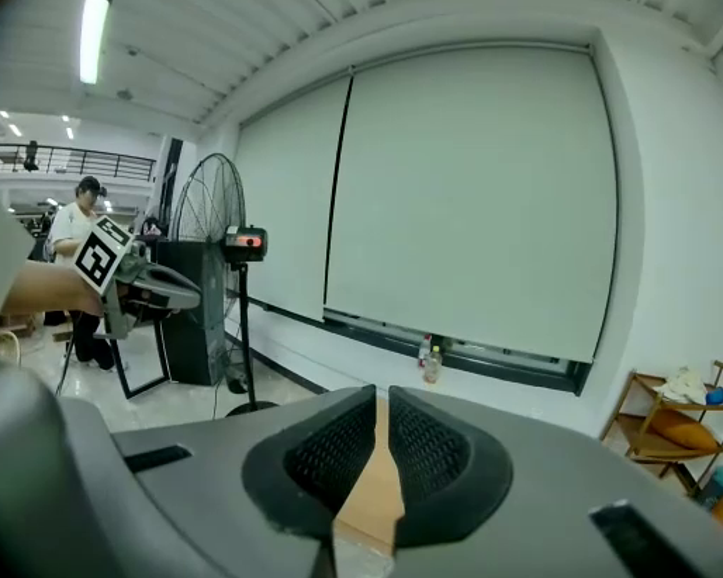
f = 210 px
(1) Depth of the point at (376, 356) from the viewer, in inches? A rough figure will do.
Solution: Roughly 55 in from the viewpoint.
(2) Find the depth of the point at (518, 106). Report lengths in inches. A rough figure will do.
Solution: I'd say 30 in.
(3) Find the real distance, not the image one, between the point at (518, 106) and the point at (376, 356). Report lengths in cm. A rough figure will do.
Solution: I'd say 179 cm.
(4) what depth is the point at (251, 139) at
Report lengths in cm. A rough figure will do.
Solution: I'd estimate 206 cm.
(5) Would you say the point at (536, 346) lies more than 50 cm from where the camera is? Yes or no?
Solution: Yes
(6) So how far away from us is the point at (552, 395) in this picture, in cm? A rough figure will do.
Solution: I'd estimate 85 cm.
